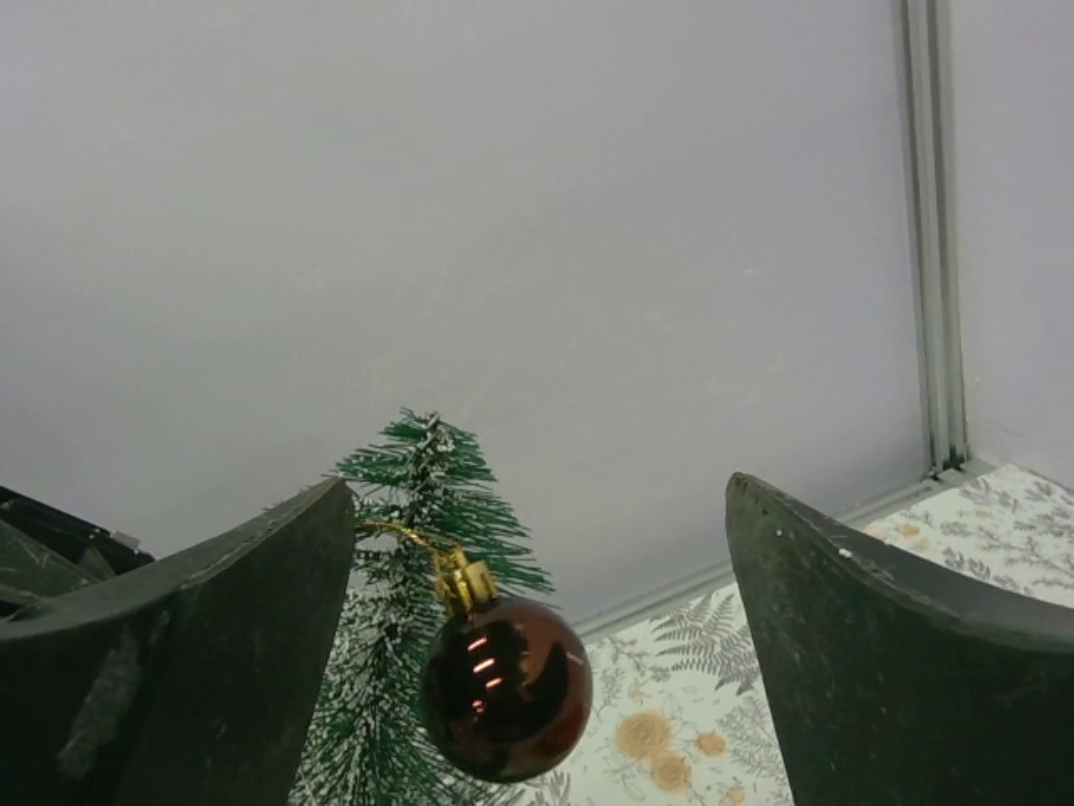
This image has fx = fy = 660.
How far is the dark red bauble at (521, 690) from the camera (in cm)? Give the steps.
Actual size ~ 3.7 cm
Edges: (422, 690), (591, 690)
Apparent size = 591 - 422 = 169 px
Distance = focal length * actual size / apparent size = 660 * 3.7 / 169 = 14.4 cm
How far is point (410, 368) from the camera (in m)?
0.598
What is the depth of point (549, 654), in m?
0.141
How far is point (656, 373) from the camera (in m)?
0.652
